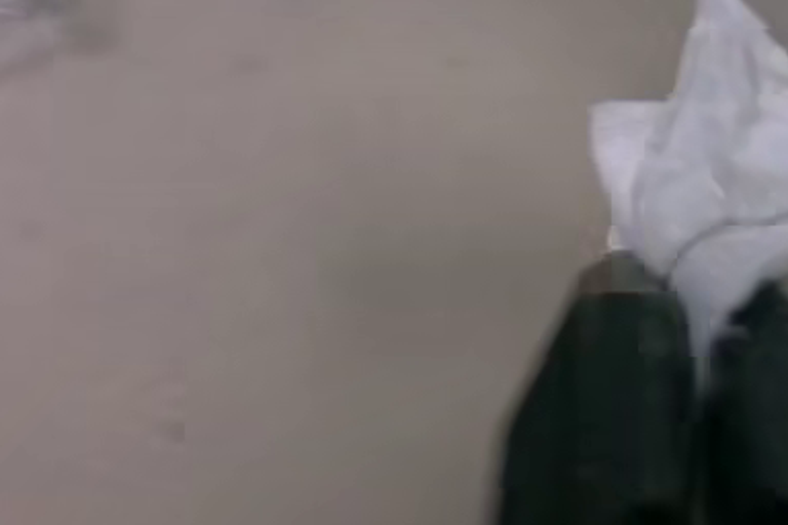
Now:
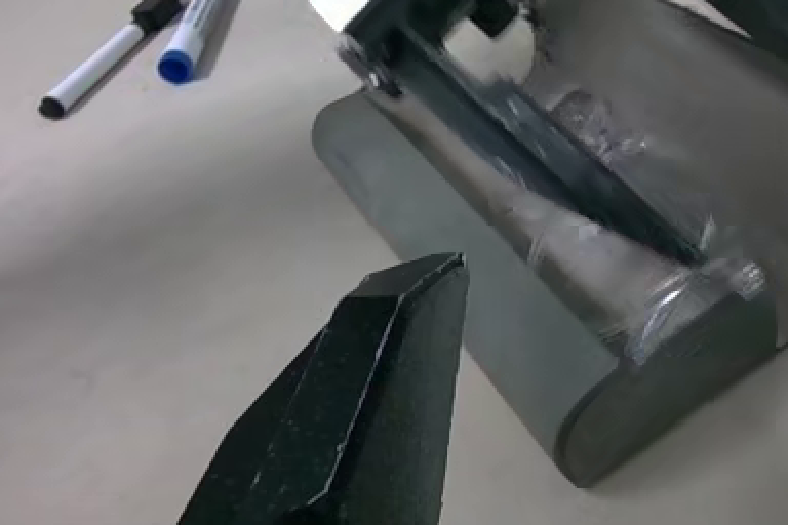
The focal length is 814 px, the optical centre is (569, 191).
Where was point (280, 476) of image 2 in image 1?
on the gripper
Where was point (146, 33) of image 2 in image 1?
out of view
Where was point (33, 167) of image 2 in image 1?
out of view
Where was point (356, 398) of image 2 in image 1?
on the gripper
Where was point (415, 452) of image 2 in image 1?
on the gripper
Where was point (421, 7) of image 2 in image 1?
out of view
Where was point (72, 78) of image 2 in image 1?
out of view
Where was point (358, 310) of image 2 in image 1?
on the gripper
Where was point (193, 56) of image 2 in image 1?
out of view
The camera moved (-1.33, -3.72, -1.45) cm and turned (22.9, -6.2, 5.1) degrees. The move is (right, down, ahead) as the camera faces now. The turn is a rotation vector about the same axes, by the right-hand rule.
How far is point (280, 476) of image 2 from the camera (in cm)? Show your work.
Same point in image 1: it moves with the camera, so can't triangulate
Depth: about 6.3 cm
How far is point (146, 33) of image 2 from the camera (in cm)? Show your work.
Same point in image 1: out of view, so can't triangulate
Depth: about 39.3 cm
